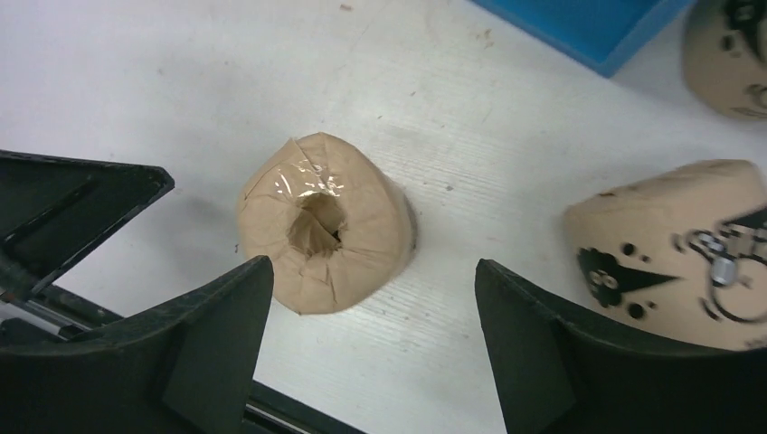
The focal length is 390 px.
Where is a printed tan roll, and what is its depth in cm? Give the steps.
Position in the image: (323, 210)
Endpoints: (261, 167), (380, 286)
Apparent size = sqrt((380 - 261)^2 + (286 - 167)^2) = 168 px
Actual size ≈ 10.1 cm
Depth = focal length * actual size / apparent size = 390 * 10.1 / 168 = 23.4 cm
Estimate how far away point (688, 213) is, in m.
0.202
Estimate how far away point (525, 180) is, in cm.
31.5
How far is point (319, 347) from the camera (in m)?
0.347
